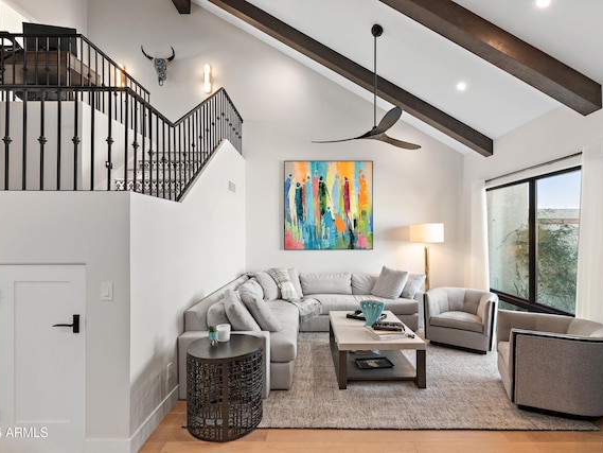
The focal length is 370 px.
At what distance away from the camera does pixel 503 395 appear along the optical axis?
11.2 feet

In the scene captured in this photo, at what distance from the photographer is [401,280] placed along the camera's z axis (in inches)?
227

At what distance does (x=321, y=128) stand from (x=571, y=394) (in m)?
5.13

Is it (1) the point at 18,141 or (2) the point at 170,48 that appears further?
(2) the point at 170,48

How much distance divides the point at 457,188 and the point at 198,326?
510 cm

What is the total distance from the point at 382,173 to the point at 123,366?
5.14 meters

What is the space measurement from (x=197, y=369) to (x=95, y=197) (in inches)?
58.8

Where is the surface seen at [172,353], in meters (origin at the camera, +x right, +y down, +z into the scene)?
(-1.18, 1.16, 3.37)

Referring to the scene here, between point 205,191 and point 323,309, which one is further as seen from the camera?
point 323,309

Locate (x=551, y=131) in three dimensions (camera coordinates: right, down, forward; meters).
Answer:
(2.89, -1.10, 4.15)

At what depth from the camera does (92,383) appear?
2.65 metres

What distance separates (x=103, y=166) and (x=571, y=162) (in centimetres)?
517

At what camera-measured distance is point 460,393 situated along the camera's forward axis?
11.4 feet

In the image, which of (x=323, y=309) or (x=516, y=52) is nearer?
(x=516, y=52)

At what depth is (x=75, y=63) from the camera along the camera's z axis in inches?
169

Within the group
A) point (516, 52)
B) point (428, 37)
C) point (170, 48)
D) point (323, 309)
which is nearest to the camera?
point (516, 52)

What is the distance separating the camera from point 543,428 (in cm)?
286

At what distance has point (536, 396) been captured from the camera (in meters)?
3.02

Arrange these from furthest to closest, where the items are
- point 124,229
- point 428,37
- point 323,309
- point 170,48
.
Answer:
1. point 170,48
2. point 323,309
3. point 428,37
4. point 124,229

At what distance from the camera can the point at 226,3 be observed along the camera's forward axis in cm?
575

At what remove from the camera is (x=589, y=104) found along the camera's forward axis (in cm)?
343

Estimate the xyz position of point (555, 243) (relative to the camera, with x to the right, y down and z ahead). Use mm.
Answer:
(3060, 204, 4309)

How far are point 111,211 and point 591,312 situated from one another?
14.0 feet
